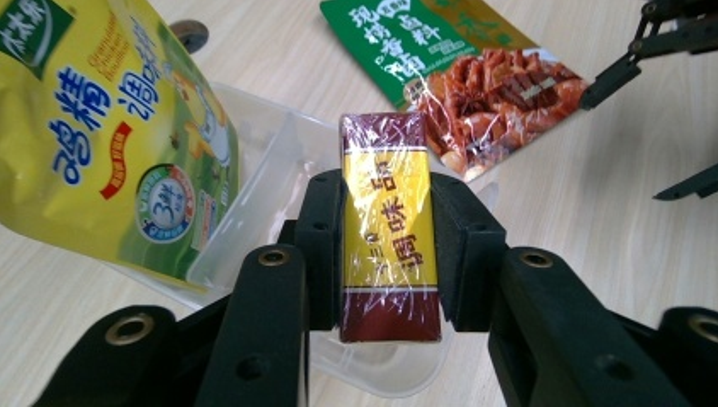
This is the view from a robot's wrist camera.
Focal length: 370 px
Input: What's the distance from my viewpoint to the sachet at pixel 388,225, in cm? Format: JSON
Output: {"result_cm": 10.4}
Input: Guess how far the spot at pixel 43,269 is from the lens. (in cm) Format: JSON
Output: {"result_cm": 27.2}
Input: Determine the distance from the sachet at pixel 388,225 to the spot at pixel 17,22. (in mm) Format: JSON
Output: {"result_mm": 156}
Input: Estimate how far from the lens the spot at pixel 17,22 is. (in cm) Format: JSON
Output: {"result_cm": 13.6}
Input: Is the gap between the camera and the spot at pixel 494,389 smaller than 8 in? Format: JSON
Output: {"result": false}
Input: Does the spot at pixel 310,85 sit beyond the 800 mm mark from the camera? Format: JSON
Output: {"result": false}
